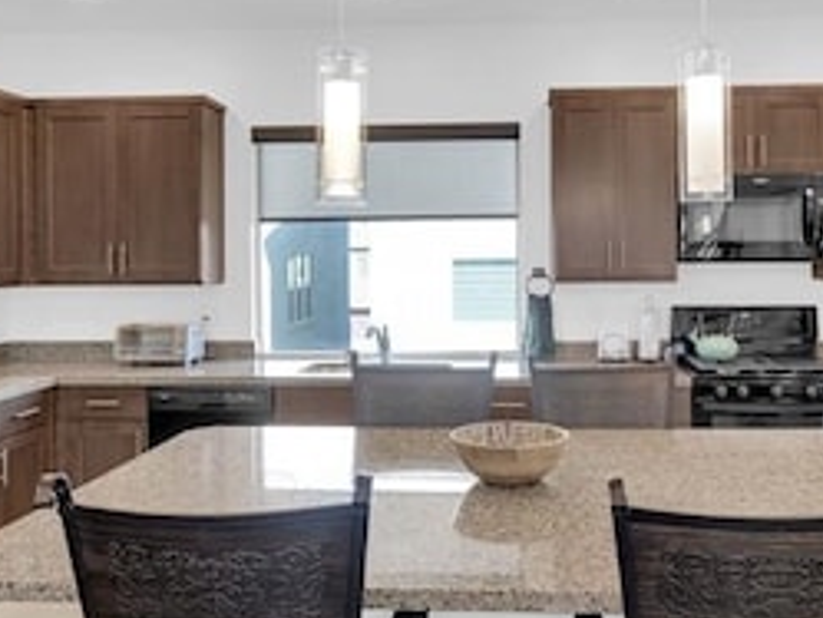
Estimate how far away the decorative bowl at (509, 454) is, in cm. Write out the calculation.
Edge pixels: (448, 439), (569, 439)
True span ≈ 27.8 cm
Span in the image = 569 − 448 = 121 px
Focal length ≈ 900 px
Depth = focal length × true span ÷ span in the image = 900 × 27.8 ÷ 121 = 206.8 cm
